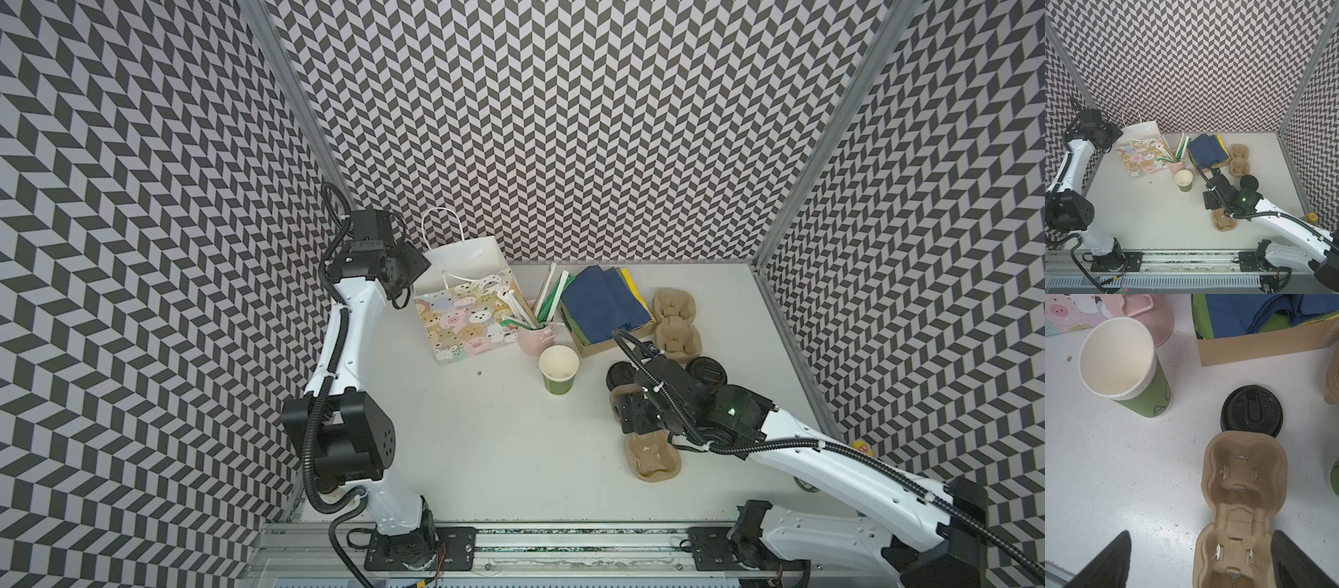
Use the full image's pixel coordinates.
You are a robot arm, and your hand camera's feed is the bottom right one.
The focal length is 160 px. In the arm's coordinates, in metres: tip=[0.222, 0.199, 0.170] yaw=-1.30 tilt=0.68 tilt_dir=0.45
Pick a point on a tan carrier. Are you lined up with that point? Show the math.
Tan carrier: pixel (1243, 477)
Where the gripper would land if lowered straight down: (1205, 503)
Error right in the picture: about 0.054 m
Error up in the picture: about 0.037 m
Picture right, in the arm's axes = (cos(yaw), sin(yaw)) = (cos(-1.30), sin(-1.30)) = (0.267, -0.964)
Picture up, in the arm's axes = (-sin(yaw), cos(yaw)) = (0.964, 0.267)
Move = error right * picture right + error up * picture up = 0.054 * (0.267, -0.964) + 0.037 * (0.964, 0.267) = (0.050, -0.042) m
Target = tip + move = (0.222, 0.199) + (0.050, -0.042) = (0.272, 0.157) m
Distance to move = sqrt(0.050^2 + (-0.042)^2) = 0.065 m
Lined up (within 0.02 m)? 0.065 >= 0.02, so no
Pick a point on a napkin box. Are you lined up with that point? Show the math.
Napkin box: pixel (1269, 348)
Where the gripper would land if lowered straight down: (1205, 503)
Error right in the picture: about 0.098 m
Error up in the picture: about 0.215 m
Picture right, in the arm's axes = (cos(yaw), sin(yaw)) = (cos(-1.30), sin(-1.30)) = (0.267, -0.964)
Picture up, in the arm's axes = (-sin(yaw), cos(yaw)) = (0.964, 0.267)
Move = error right * picture right + error up * picture up = 0.098 * (0.267, -0.964) + 0.215 * (0.964, 0.267) = (0.233, -0.037) m
Target = tip + move = (0.222, 0.199) + (0.233, -0.037) = (0.455, 0.162) m
Distance to move = sqrt(0.233^2 + (-0.037)^2) = 0.236 m
Lined up (within 0.02 m)? 0.236 >= 0.02, so no
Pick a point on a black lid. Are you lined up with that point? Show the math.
Black lid: pixel (1251, 411)
Where the gripper would land if lowered straight down: (1205, 503)
Error right in the picture: about 0.066 m
Error up in the picture: about 0.120 m
Picture right, in the arm's axes = (cos(yaw), sin(yaw)) = (cos(-1.30), sin(-1.30)) = (0.267, -0.964)
Picture up, in the arm's axes = (-sin(yaw), cos(yaw)) = (0.964, 0.267)
Move = error right * picture right + error up * picture up = 0.066 * (0.267, -0.964) + 0.120 * (0.964, 0.267) = (0.133, -0.032) m
Target = tip + move = (0.222, 0.199) + (0.133, -0.032) = (0.355, 0.167) m
Distance to move = sqrt(0.133^2 + (-0.032)^2) = 0.137 m
Lined up (within 0.02 m)? 0.137 >= 0.02, so no
